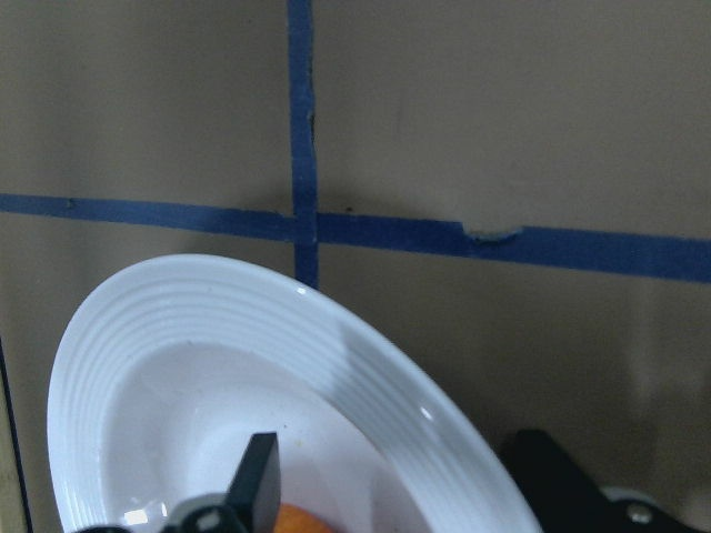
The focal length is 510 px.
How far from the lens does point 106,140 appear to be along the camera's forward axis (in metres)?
0.213

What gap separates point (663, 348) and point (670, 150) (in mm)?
45

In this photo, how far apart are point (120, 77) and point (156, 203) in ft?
0.168

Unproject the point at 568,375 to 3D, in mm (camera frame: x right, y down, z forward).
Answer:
(53, 29, 132)

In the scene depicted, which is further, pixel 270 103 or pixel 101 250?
pixel 101 250

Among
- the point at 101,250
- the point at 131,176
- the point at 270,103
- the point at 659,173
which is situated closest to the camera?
the point at 659,173

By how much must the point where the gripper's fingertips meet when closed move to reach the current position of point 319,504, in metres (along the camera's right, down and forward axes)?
(-0.026, 0.024, 0.020)

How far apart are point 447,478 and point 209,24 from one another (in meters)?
0.157

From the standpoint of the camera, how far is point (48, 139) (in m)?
0.235

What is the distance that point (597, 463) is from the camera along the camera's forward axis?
0.133 m

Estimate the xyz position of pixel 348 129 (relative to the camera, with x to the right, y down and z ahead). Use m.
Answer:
(-0.004, -0.040, 0.152)

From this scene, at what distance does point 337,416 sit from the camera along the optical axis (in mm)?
162

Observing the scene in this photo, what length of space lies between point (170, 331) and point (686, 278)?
14.2cm

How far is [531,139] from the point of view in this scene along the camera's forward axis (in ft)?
0.413

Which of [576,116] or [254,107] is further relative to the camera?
[254,107]

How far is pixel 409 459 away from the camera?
4.84 inches

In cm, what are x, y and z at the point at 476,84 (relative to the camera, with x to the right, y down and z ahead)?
(2.9, -4.5, 13.0)

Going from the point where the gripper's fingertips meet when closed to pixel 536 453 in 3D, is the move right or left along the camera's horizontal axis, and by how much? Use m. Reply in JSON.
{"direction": "right", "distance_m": 0.036}

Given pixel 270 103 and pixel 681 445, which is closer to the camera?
pixel 681 445

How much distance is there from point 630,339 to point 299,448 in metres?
0.111

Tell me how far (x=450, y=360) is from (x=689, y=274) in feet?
0.211

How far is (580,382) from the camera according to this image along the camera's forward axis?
0.131m

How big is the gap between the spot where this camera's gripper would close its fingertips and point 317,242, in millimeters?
72

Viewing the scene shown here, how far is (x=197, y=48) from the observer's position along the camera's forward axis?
17.7 cm

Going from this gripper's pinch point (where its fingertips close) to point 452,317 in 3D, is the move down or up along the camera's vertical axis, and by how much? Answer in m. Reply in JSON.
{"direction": "up", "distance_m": 0.045}

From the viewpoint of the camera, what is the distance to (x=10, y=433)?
0.319 metres

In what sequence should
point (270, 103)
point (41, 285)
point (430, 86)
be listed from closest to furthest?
point (430, 86), point (270, 103), point (41, 285)
